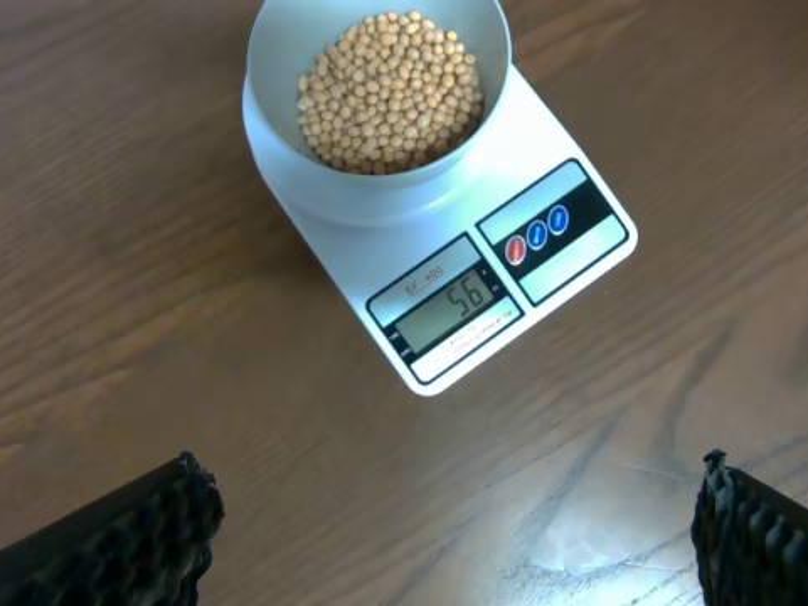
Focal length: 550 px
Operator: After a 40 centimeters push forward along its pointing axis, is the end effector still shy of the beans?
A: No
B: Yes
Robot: A
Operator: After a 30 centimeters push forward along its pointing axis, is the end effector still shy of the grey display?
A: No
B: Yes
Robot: A
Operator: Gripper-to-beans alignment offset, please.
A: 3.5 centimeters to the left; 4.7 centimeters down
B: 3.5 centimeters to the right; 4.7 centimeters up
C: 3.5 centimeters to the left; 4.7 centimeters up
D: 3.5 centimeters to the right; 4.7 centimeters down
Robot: C
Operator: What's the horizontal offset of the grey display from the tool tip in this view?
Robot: 0.3 centimeters to the left
